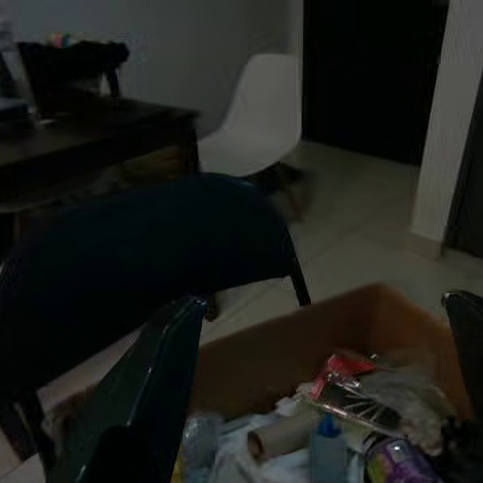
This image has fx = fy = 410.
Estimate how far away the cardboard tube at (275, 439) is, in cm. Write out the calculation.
Physical span ≈ 9.0 cm
Edge pixels: (250, 449), (317, 423)
Span in pixels = √((317 − 250)² + (449 − 423)²) = 72 px
Distance from the camera = focal length × physical span / span in pixels = 410 × 9.0 / 72 = 51.2 cm
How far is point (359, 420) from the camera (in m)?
0.520
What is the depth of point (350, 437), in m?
0.508
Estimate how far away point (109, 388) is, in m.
0.069
